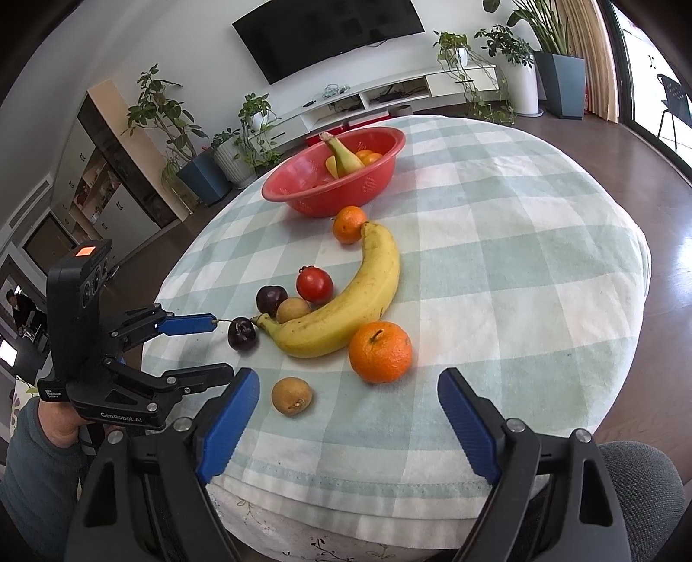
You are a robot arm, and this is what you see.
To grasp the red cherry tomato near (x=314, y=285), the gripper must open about 1.2 inches.
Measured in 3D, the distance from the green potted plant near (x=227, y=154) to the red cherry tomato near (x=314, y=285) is 92.6 inches.
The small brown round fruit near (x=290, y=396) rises 0.8 inches from the table.
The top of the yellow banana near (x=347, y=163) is 3.8 inches above the table.
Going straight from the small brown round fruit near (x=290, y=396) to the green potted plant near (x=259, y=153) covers 91.8 inches.
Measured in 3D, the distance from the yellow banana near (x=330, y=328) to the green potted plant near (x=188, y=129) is 110.9 inches.
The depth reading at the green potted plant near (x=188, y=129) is 72.4 inches.
